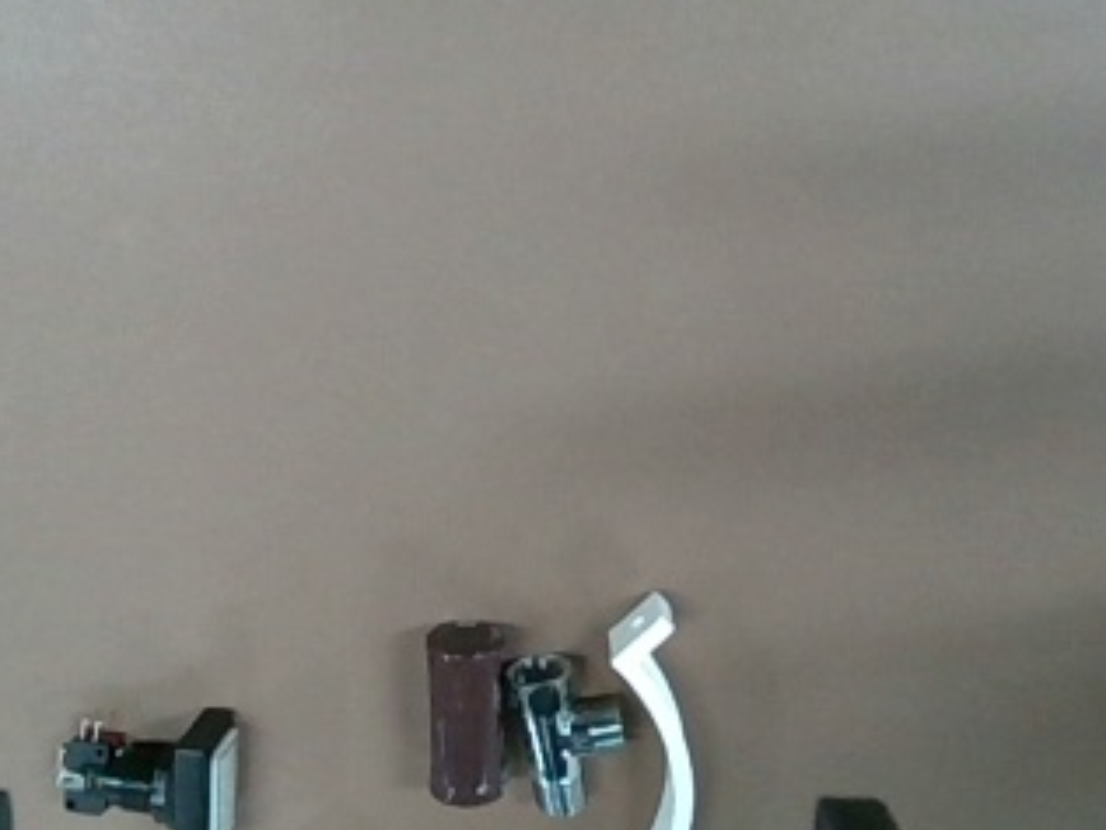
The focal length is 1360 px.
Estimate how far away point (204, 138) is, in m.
0.467
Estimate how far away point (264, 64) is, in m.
0.462
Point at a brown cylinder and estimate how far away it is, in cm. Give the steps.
Position in the image: (460, 649)
Opposite edges: (465, 625), (465, 807)
Size in the image = 807 - 625 = 182 px
Real size: about 6.5 cm
Depth = focal length * real size / size in the image = 1360 * 6.5 / 182 = 48.6 cm
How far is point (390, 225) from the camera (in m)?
0.475
